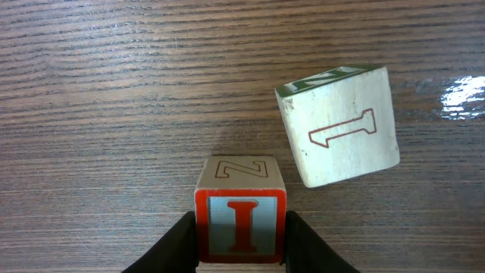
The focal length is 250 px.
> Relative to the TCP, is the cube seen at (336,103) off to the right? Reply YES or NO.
YES
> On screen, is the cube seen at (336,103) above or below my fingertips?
above
